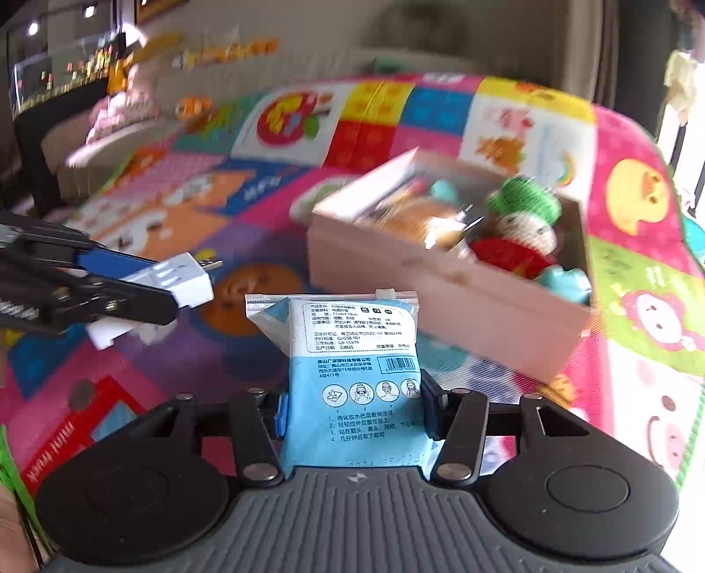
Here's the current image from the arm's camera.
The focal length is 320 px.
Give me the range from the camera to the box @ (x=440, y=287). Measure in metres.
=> 0.198 metres
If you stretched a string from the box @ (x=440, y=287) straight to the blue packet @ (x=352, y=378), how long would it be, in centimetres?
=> 11.3 centimetres
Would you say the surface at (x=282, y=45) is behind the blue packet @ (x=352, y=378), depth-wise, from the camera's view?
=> Yes
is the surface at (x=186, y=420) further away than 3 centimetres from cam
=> Yes
